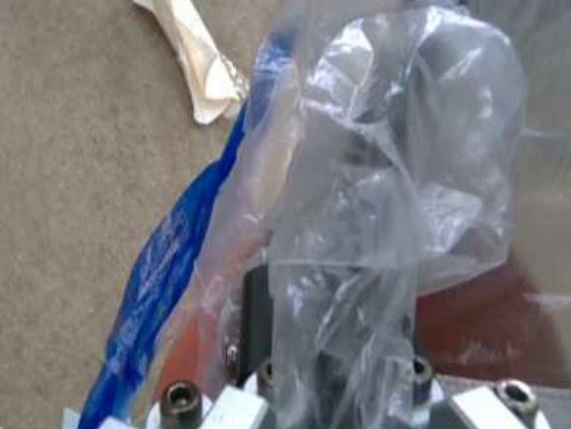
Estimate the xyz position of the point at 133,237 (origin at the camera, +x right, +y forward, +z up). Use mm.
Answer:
(-165, 513, -19)

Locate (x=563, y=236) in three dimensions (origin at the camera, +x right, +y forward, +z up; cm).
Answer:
(11.6, 20.2, -0.7)

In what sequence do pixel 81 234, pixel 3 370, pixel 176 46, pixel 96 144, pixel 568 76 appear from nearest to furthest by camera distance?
1. pixel 568 76
2. pixel 3 370
3. pixel 81 234
4. pixel 96 144
5. pixel 176 46

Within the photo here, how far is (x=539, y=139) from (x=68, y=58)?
0.577 m

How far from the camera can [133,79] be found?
64.8 cm

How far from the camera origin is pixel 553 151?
18.7cm

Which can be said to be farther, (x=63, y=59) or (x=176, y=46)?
(x=176, y=46)

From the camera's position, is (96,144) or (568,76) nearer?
(568,76)

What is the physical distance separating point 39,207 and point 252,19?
548 millimetres

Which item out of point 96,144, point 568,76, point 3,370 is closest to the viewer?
point 568,76

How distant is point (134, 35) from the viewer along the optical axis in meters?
0.699

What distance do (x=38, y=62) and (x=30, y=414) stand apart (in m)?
0.343

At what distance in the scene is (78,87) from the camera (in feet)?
1.928

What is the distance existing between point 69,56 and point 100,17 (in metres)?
0.095

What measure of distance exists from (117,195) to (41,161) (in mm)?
82

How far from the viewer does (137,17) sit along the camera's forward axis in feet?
2.383

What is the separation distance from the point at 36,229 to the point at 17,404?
13.9cm

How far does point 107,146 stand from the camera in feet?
1.844

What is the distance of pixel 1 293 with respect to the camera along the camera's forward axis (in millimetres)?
408

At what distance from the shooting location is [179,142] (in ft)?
2.071

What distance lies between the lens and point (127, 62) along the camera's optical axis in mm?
662

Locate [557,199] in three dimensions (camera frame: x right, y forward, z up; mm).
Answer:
(111, 199, 4)
